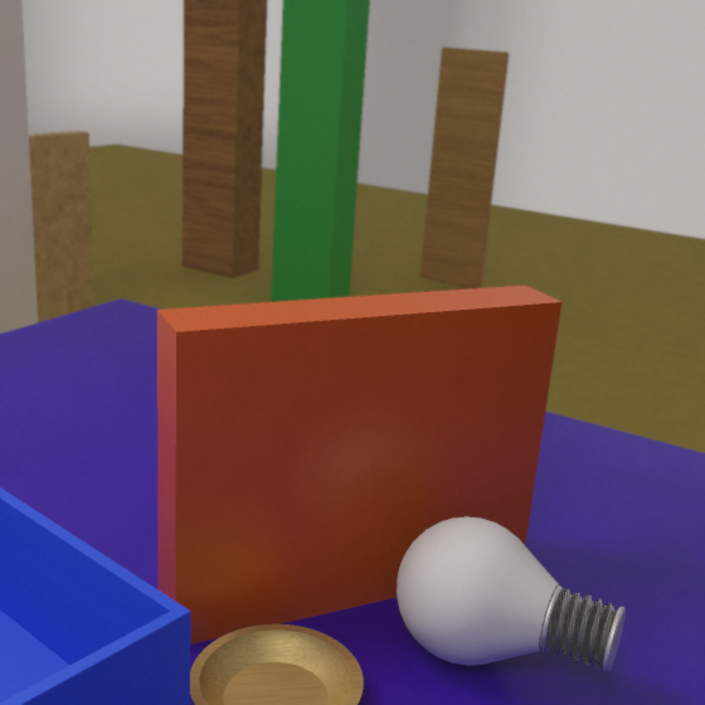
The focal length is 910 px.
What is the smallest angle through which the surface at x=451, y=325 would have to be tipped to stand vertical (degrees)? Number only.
0
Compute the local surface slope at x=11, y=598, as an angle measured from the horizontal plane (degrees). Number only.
90
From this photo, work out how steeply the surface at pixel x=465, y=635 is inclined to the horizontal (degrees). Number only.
88
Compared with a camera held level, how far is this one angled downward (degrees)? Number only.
19
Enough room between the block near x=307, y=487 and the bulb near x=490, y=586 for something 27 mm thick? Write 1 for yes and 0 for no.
0
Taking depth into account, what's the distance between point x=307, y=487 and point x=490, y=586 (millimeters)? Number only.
81
